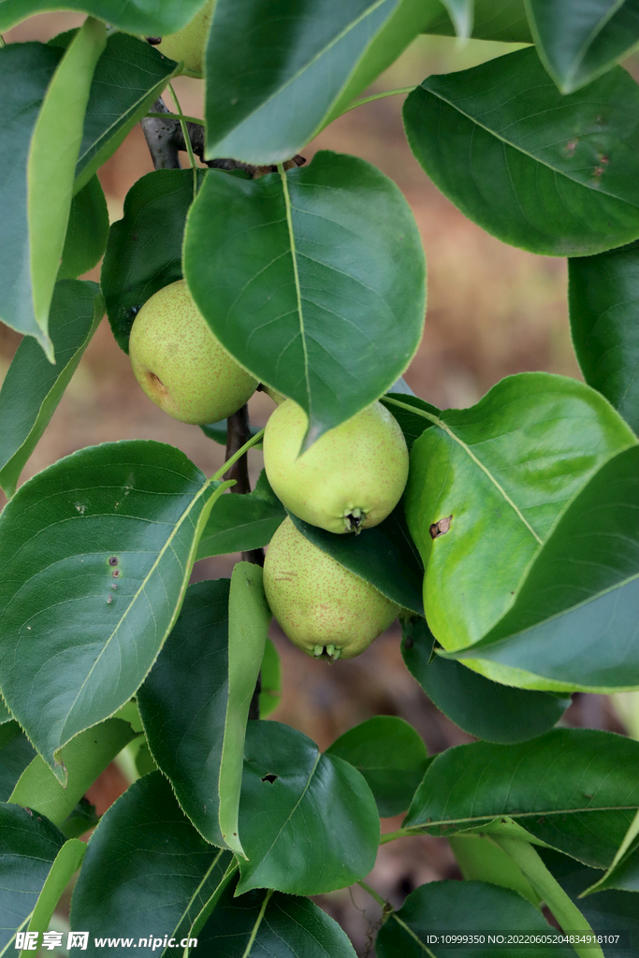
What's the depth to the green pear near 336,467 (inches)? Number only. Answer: 13.0
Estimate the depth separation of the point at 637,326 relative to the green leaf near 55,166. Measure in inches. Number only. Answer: 2.6
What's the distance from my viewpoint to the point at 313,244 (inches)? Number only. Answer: 12.7
